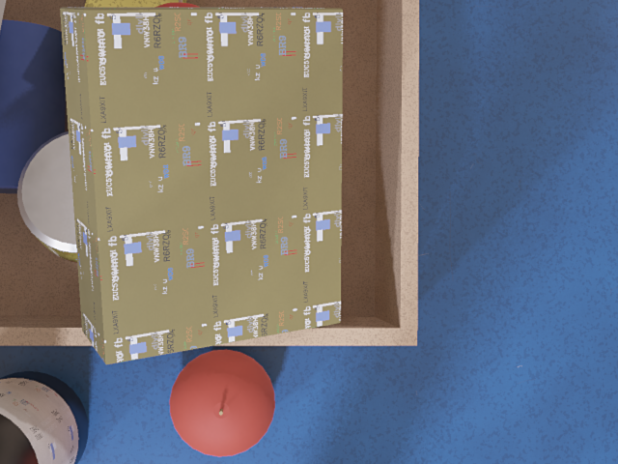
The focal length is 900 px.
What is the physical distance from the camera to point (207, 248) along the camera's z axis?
51.6 cm

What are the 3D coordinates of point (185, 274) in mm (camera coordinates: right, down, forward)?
(-70, 24, 514)

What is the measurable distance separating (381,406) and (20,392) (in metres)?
0.27

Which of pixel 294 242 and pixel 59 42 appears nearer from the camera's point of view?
pixel 294 242

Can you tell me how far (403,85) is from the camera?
574 millimetres

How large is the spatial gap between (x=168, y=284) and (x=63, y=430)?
152mm

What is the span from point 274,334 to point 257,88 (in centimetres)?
15.6

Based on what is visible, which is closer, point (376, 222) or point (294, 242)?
point (294, 242)

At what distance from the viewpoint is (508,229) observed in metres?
0.70

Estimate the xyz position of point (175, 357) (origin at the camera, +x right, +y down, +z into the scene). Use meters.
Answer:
(-0.100, 0.094, 0.677)

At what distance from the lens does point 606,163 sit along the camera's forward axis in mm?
704

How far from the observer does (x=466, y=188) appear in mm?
696

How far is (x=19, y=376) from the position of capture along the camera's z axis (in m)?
0.64

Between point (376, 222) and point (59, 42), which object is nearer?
point (59, 42)

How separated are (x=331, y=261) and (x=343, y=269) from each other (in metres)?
0.13

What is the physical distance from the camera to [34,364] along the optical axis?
2.198 feet

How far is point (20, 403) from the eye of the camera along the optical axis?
1.827 feet
